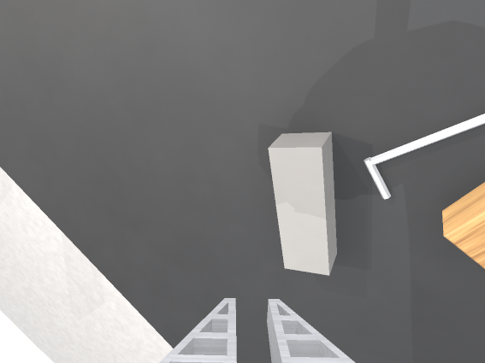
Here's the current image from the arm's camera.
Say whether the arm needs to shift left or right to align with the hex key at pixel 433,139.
Right
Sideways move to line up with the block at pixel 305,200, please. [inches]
1.5 inches right
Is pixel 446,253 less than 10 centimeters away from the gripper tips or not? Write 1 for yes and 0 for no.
0
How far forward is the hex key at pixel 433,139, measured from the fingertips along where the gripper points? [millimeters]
60 millimeters
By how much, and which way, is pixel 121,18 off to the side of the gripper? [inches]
3.5 inches left
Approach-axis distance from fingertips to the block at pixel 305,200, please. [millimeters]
77 millimeters
